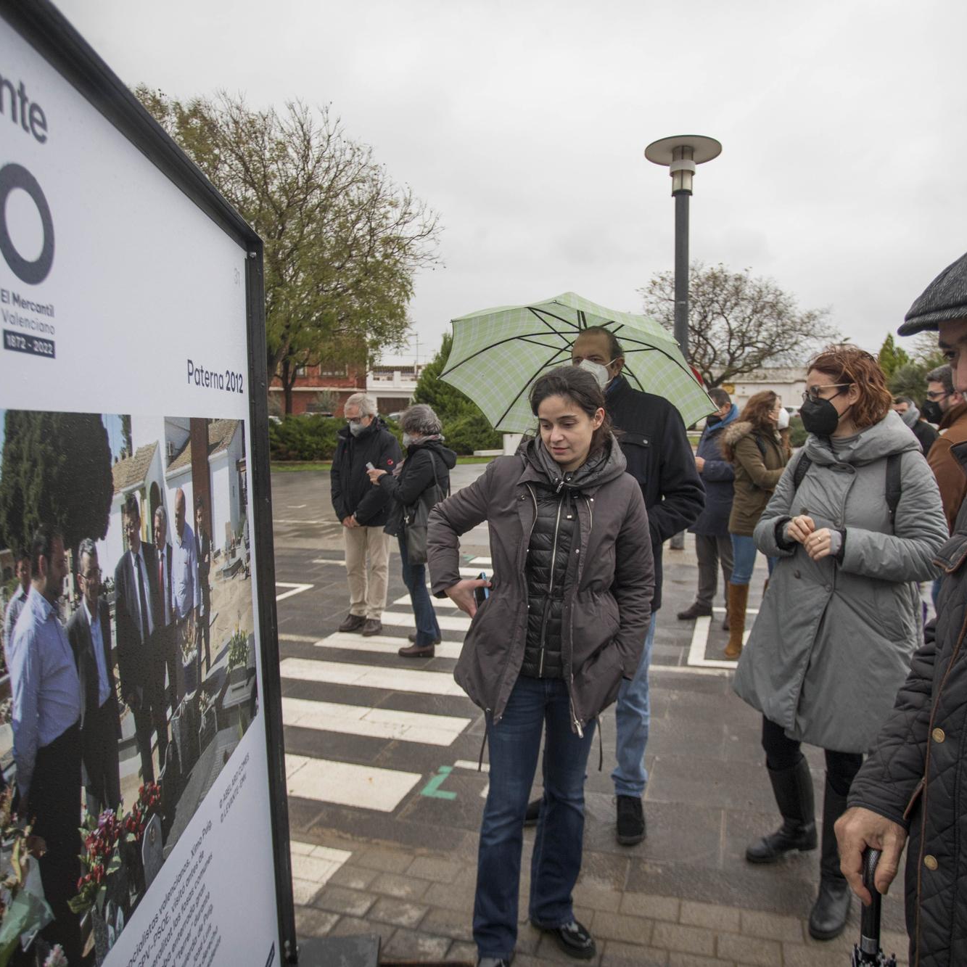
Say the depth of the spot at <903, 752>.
~1.77 meters
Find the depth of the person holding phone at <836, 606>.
~2.61 meters
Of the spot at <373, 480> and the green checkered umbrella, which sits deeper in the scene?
the spot at <373, 480>
